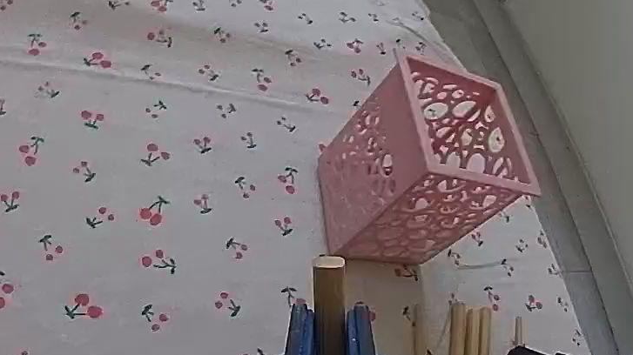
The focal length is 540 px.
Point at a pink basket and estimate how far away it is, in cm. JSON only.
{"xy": [427, 159], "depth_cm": 23.6}
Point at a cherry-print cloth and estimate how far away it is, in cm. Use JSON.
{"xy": [7, 123], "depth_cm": 25.1}
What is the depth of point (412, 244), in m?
0.309
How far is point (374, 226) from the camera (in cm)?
28.3
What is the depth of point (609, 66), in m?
0.841
